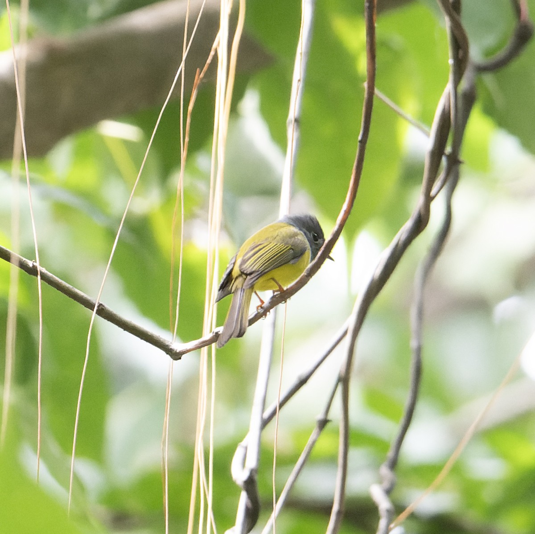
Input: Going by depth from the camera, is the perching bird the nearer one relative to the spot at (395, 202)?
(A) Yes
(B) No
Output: A
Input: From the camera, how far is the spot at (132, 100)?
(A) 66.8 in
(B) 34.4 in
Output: B
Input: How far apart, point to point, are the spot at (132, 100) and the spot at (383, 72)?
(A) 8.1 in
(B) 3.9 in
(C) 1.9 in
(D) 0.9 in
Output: A
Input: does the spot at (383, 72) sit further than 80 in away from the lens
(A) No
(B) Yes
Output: A
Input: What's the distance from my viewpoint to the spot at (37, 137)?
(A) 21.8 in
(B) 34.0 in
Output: B
